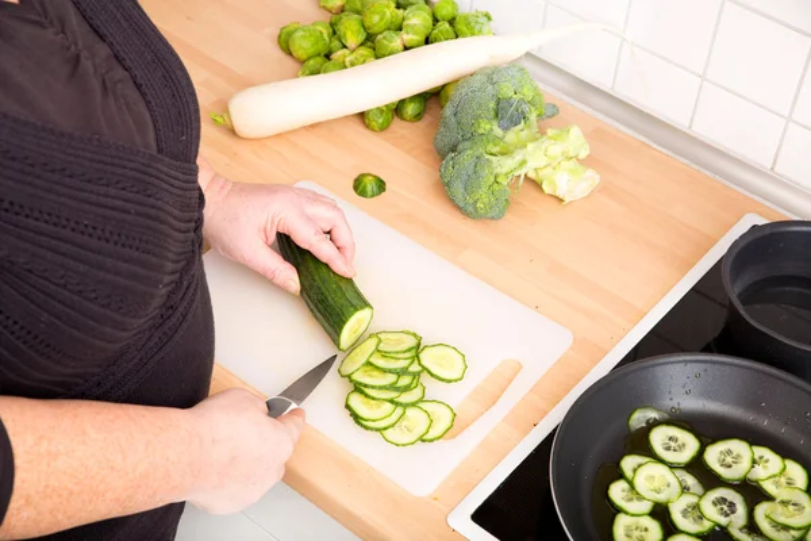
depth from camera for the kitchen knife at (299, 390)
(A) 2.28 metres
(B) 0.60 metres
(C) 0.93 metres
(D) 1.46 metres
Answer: (D)
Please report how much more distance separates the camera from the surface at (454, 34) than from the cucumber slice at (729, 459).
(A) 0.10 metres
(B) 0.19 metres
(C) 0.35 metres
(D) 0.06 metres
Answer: (C)
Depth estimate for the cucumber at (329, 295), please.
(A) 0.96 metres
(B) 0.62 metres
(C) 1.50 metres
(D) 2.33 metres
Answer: (C)
